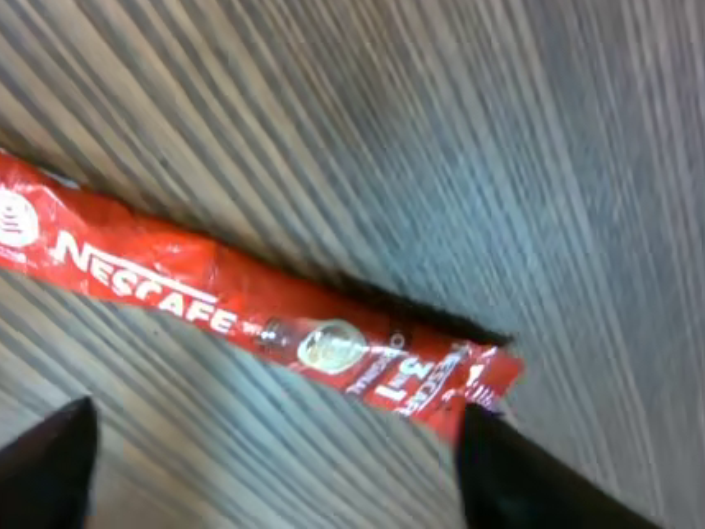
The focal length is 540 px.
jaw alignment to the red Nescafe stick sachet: left: 1.5 centimetres, up: 0.1 centimetres
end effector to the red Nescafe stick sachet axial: 4.3 centimetres
